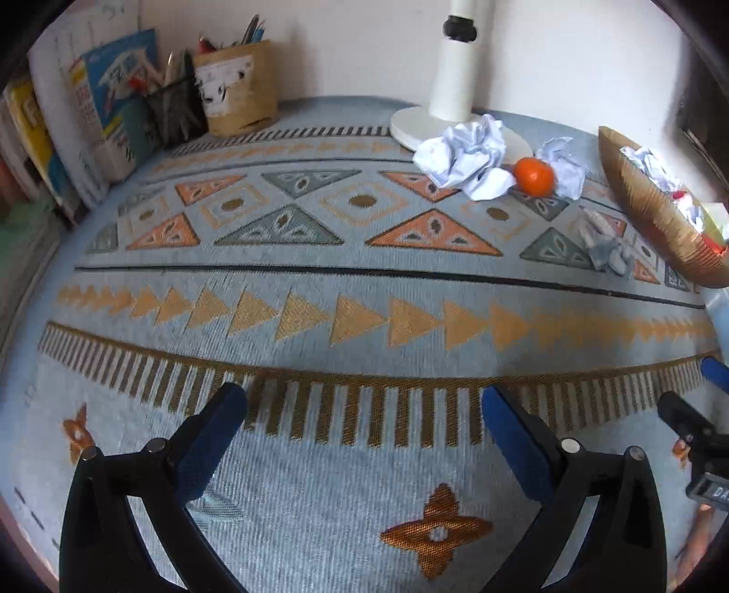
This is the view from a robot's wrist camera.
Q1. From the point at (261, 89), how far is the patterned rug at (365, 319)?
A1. 29.9 cm

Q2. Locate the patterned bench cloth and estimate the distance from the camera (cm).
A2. (365, 292), 14.2 cm

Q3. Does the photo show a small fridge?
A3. no

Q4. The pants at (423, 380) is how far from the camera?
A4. not found

